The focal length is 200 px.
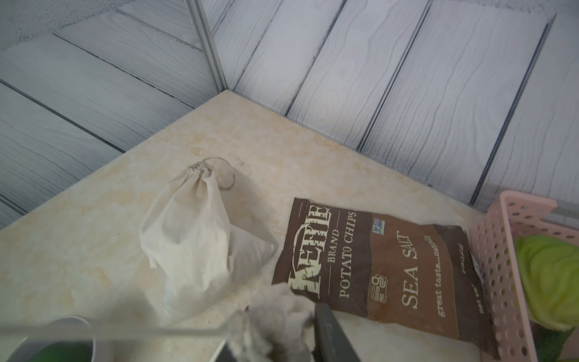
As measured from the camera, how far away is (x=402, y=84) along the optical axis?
1.366 feet

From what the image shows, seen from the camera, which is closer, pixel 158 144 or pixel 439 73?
pixel 439 73

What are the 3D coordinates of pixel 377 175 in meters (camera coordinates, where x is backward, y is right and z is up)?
(-0.410, 0.183, 0.033)

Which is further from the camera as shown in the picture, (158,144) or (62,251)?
(158,144)

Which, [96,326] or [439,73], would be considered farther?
[439,73]

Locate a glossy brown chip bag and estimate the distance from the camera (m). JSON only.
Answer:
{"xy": [375, 266], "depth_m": 0.278}

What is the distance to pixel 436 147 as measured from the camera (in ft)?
1.273

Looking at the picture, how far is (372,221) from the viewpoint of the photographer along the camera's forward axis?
0.332 m

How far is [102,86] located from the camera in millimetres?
479

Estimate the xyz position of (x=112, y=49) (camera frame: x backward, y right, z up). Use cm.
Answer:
(-47.1, -40.5, 31.1)

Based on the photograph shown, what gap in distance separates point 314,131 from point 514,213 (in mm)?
373

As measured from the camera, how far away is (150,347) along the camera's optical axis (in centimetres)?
28.3

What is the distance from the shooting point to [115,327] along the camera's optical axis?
11.78 inches

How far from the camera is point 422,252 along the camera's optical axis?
0.918 ft

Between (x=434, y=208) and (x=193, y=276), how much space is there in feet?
1.306

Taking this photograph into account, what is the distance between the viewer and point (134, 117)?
54.4cm

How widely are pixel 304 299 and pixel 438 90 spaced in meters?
0.468

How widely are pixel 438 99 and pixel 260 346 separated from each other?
0.488 metres
